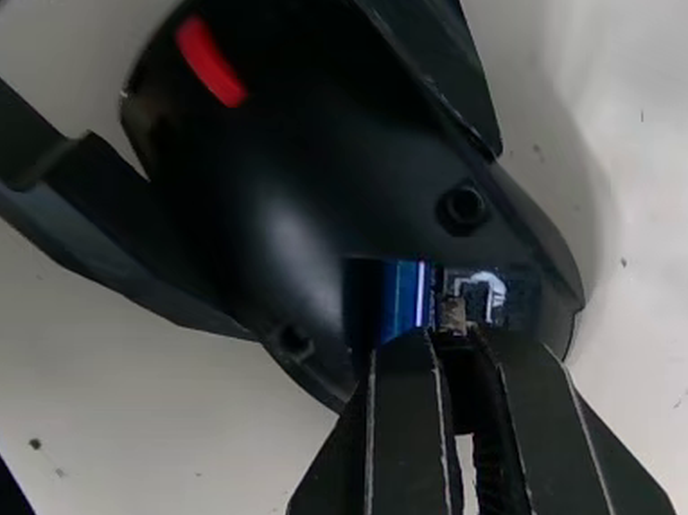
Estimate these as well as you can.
[request] Between point [36, 115] and point [351, 433], how far is it (cm)? Roughly is fine. Digits only.
[reply] 9
[request] Between point [124, 293] and point [385, 182], how far is it (cm)? Roughly is fine. Digits only.
[reply] 5
[request] Between point [74, 467] and point [437, 135], how far is it (cm)? Roughly is fine. Digits only.
[reply] 14
[request] Is point [74, 467] or point [441, 110] the nearer one?
[reply] point [441, 110]
